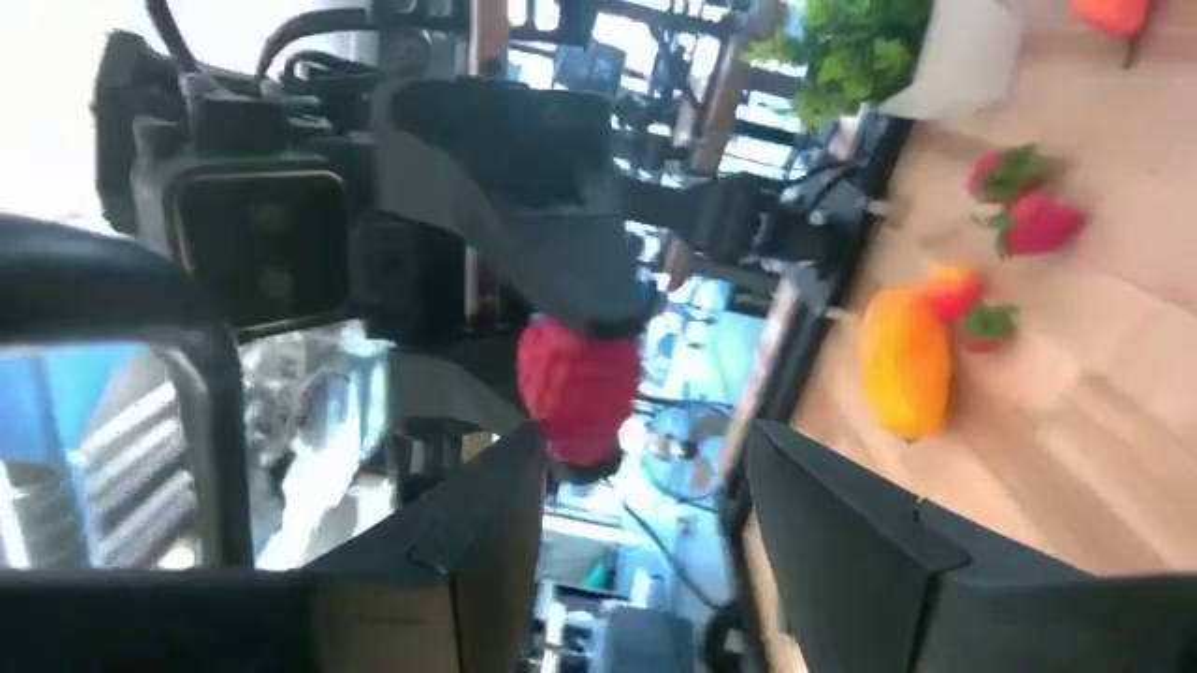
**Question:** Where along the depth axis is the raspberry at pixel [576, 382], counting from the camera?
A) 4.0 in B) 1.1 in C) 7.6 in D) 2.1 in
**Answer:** A) 4.0 in

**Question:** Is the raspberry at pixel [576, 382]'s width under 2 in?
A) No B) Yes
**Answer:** B) Yes

